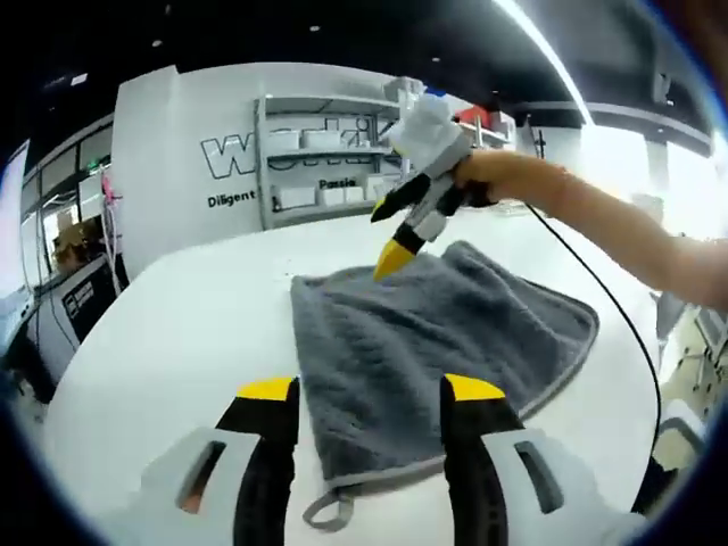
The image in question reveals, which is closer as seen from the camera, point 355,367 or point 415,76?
point 355,367

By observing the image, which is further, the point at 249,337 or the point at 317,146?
the point at 317,146

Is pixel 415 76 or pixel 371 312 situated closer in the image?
pixel 371 312

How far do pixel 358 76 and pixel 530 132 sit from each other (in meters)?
2.364

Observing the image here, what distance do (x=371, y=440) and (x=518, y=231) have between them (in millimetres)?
854

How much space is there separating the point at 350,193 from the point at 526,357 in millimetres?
2554

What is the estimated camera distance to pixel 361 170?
2901mm

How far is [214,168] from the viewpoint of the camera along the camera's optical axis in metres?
1.971

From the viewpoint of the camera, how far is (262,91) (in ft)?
4.973

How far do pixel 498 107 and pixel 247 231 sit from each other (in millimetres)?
5429

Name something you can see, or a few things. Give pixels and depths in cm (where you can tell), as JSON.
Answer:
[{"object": "grey plush towel", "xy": [421, 336], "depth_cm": 25.0}, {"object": "cable", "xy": [625, 317]}, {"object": "lettered wall", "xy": [307, 159], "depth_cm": 251.4}, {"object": "white table", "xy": [182, 330], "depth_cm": 26.7}]

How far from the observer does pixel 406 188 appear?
0.956 feet

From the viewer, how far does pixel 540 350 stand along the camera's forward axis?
0.184 meters

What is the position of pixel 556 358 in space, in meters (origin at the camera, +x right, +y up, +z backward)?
(0.180, -0.081, -0.168)

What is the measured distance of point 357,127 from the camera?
8.942 ft

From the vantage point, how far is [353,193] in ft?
8.348

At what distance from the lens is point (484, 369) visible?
7.56 inches

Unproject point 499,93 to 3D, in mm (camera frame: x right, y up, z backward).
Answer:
(2504, 3437, -3111)
